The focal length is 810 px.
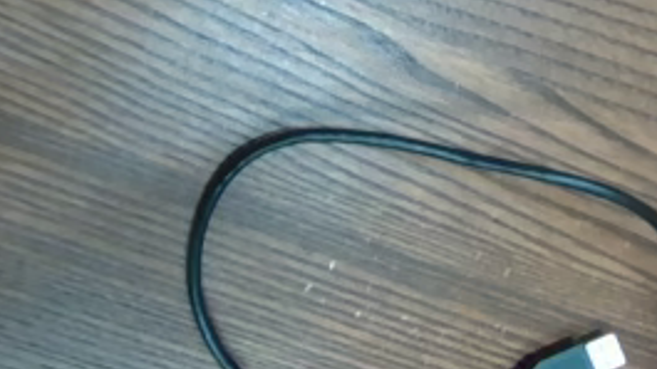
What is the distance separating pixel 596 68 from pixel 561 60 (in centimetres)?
1.4

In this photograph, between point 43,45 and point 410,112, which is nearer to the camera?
point 43,45

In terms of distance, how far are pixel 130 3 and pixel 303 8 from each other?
5.6cm

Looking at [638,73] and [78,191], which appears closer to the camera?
[78,191]

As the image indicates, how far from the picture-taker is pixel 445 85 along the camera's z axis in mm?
278

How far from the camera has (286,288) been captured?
0.902 feet

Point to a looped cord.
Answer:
[370, 139]

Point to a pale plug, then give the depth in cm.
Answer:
(576, 365), 30.3 cm

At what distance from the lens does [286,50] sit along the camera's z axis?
261 mm

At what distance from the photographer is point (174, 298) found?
0.872ft

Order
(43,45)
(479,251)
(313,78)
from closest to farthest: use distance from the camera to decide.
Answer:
(43,45), (313,78), (479,251)

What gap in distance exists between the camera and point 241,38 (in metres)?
0.257

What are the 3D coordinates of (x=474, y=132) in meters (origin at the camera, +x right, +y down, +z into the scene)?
(0.051, -0.019, 0.283)

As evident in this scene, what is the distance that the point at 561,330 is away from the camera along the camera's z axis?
0.999 feet

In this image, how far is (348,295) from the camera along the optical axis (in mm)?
281

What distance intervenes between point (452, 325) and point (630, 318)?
2.83 inches

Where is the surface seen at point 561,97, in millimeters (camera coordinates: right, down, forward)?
(83, -32, 290)

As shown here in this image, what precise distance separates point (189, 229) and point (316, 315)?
53 millimetres

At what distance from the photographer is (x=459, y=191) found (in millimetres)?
285
